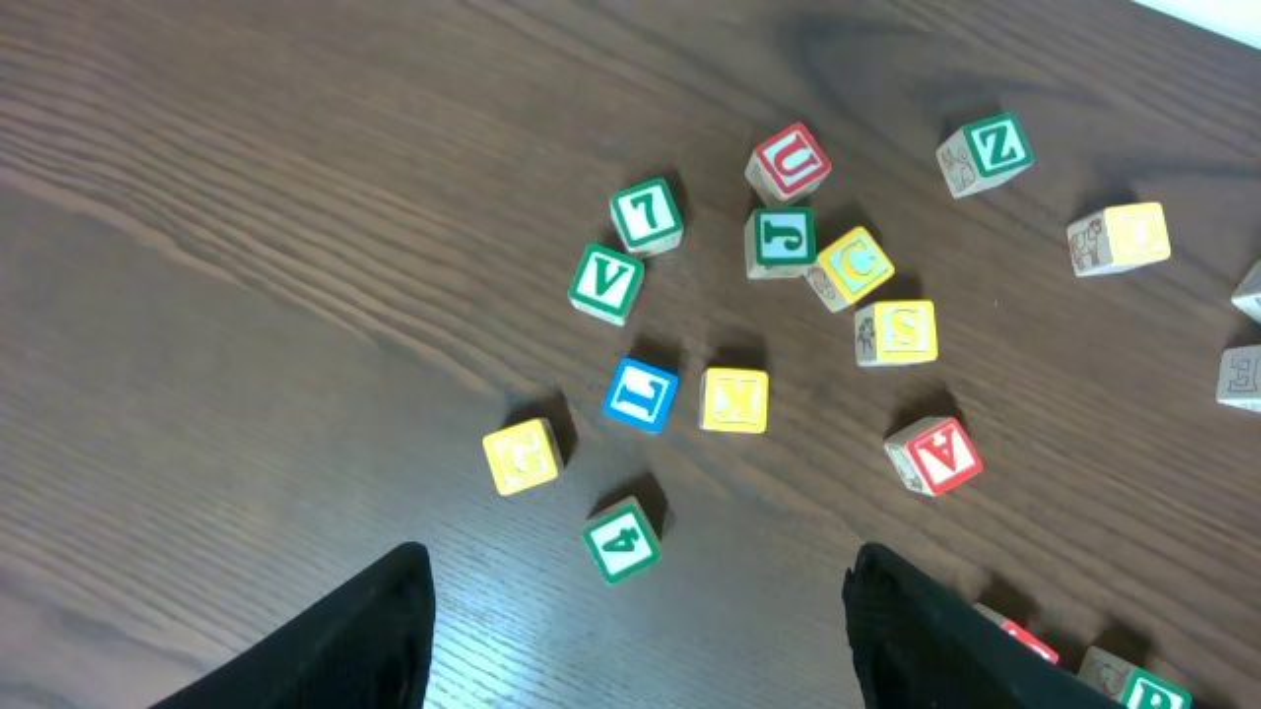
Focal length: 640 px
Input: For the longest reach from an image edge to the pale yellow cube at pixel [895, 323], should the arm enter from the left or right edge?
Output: left
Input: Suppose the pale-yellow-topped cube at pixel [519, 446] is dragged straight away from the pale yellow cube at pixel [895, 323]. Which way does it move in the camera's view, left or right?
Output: left
